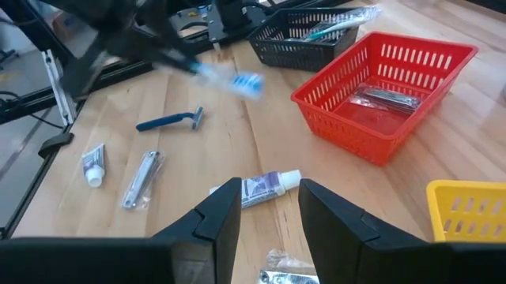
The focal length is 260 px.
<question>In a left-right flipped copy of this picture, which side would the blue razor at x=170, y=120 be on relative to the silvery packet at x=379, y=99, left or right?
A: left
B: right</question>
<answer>B: right</answer>
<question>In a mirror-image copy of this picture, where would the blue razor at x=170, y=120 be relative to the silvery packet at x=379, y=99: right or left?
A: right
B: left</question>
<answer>A: right</answer>
